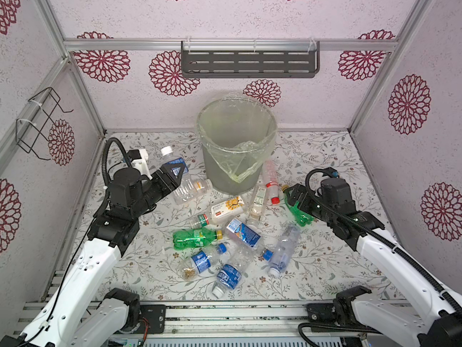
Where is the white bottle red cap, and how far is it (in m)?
(269, 172), 1.020 m
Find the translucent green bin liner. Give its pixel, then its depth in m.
(231, 127), 0.972 m
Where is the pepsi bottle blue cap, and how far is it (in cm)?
(200, 262), 80.5 cm
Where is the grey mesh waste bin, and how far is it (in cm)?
(237, 140), 80.9 cm
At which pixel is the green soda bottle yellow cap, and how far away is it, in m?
(200, 237), 0.856 m
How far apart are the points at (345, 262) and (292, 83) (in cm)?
69.6
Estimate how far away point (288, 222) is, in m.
0.948
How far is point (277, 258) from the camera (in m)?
0.855
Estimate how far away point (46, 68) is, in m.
0.879
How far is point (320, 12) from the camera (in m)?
0.884
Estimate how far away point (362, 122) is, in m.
1.208
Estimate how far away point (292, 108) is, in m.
1.203
